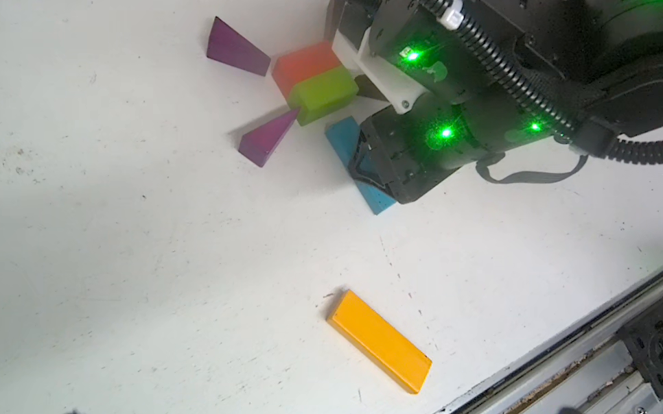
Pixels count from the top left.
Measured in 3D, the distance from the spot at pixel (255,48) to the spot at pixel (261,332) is 235 millimetres.
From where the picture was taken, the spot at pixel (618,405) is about 458 millimetres away.
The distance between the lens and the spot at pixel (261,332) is 373 millimetres.
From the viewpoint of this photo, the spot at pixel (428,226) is 453 millimetres away.
